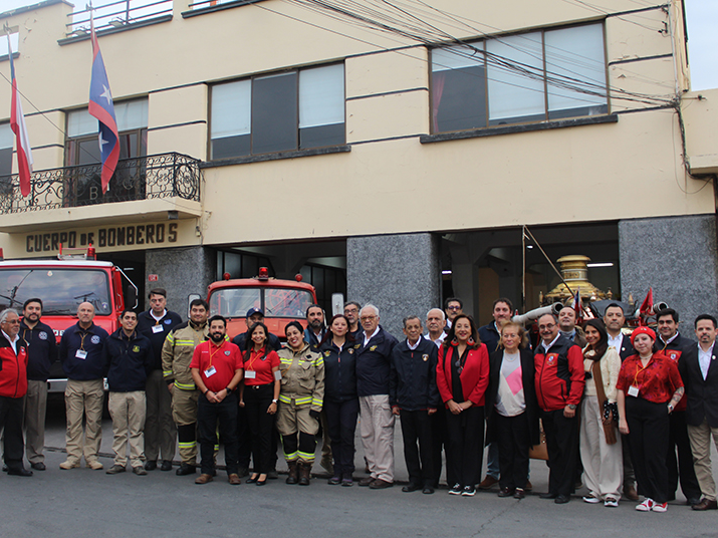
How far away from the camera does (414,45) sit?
1300 centimetres

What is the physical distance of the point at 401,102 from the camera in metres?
13.0

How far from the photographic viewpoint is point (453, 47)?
12905mm

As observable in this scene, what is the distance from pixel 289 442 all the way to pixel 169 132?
10.1m

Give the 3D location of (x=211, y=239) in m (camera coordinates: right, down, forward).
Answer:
(-3.22, -0.65, 14.48)

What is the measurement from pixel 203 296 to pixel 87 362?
6.95m

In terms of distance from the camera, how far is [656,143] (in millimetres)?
11364

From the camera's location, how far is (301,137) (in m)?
14.0

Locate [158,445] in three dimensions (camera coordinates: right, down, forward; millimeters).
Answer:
(-2328, 2043, 7668)

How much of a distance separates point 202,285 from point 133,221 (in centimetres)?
228

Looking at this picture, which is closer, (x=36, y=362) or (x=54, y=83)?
(x=36, y=362)

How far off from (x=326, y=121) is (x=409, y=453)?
8.69 meters

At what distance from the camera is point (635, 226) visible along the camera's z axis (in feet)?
37.7

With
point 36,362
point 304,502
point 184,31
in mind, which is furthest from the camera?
point 184,31

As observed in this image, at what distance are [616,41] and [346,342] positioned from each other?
797 centimetres

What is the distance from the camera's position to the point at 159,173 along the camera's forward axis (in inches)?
569

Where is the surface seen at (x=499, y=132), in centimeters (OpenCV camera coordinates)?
(254, -246, 1228)

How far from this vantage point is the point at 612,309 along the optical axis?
21.5 feet

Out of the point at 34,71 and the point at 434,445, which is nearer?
the point at 434,445

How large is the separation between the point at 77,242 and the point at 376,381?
1118 centimetres

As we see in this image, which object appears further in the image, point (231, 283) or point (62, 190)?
point (62, 190)

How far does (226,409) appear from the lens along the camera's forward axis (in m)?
6.97

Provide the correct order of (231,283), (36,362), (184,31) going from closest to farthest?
(36,362) → (231,283) → (184,31)
